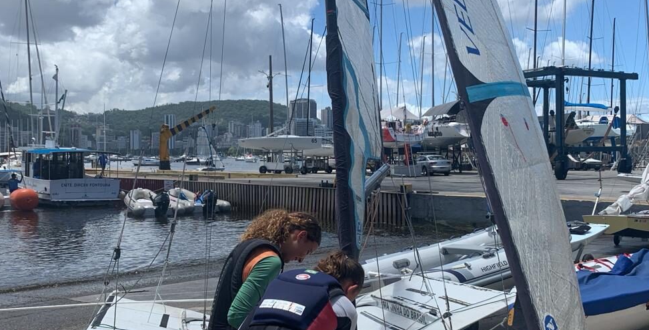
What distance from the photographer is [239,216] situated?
100ft

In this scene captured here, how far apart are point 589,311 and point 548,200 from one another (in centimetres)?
284

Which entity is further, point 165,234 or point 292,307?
point 165,234

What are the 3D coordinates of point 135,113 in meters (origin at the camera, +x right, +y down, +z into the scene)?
(-9.09, -2.49, 31.80)

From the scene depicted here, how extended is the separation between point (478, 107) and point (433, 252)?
8217 mm

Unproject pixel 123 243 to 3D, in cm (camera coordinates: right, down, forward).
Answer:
(-665, 259, 2185)

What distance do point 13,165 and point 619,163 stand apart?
38.0 metres

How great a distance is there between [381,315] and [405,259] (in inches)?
158

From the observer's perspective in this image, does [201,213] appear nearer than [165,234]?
No

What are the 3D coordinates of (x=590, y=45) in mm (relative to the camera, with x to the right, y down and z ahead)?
(16700, -7471, 40333)

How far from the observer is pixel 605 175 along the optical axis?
33.7 meters

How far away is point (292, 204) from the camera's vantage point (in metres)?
29.1

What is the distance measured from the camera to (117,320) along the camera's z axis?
16.6 feet

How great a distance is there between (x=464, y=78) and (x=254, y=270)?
1324 mm

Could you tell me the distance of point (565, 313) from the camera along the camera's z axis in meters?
2.81

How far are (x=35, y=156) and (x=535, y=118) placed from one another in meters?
35.1

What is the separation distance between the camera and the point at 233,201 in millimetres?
33109

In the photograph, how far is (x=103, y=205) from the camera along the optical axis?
111 feet

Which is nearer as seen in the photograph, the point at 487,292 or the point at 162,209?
the point at 487,292

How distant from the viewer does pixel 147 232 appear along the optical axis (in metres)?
24.5

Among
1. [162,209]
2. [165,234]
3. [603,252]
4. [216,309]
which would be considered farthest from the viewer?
[162,209]

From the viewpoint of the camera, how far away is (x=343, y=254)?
10.4 feet

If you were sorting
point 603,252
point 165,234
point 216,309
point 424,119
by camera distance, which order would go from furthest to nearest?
point 424,119 → point 165,234 → point 603,252 → point 216,309
